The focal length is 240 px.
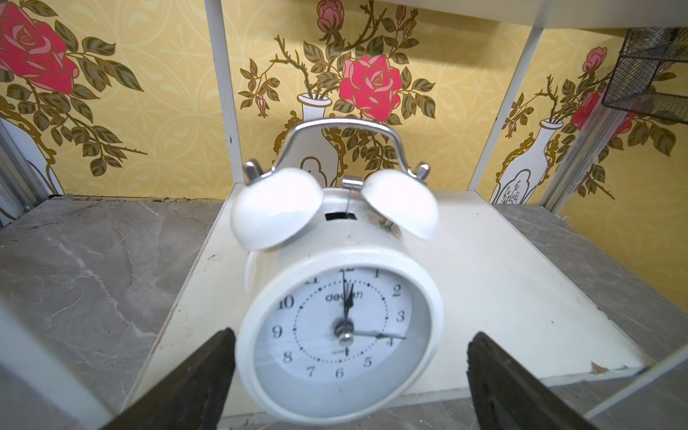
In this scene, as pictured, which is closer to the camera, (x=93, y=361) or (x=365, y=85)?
(x=93, y=361)

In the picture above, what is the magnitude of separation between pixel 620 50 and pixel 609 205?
31.3cm

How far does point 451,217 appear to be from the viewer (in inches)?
9.92

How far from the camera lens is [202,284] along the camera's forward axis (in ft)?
0.528

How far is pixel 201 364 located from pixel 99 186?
631 millimetres

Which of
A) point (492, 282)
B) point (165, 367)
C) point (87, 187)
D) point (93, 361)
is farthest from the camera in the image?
point (87, 187)

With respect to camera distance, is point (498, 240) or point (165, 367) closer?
point (165, 367)

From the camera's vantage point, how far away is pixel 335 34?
412 mm

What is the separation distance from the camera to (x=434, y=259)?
0.201 meters

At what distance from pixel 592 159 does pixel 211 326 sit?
2.781ft

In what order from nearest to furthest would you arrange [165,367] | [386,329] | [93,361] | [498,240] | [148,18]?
[386,329] → [165,367] → [498,240] → [93,361] → [148,18]

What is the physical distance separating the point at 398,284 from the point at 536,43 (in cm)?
27.3

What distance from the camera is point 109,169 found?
48.4 centimetres

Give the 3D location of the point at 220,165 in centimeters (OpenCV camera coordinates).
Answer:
(-26.0, -9.9, 51.0)

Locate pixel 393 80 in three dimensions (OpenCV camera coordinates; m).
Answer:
(0.098, -0.248, 0.465)

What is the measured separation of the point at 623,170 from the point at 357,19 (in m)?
0.662

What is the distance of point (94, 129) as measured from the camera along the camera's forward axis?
17.33 inches

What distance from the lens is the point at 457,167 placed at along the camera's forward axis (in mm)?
595

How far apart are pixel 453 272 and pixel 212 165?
50.2 centimetres

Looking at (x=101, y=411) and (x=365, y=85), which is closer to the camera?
(x=101, y=411)

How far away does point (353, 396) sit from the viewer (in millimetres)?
101

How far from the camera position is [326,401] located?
0.321 ft

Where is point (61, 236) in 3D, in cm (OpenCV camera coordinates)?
(-45.5, 3.2, 39.4)
